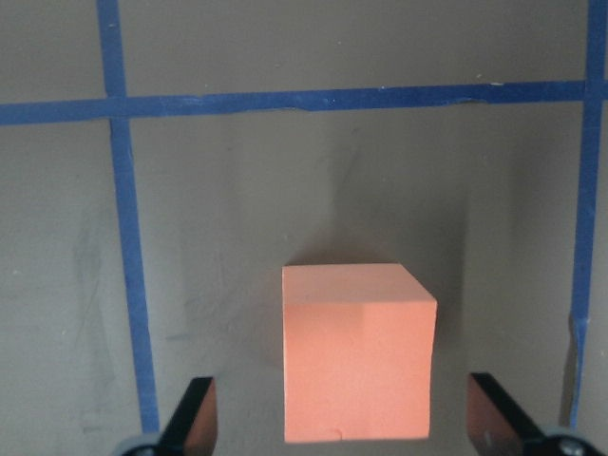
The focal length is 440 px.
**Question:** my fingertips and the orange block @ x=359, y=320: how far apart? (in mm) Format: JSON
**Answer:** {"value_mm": 27}

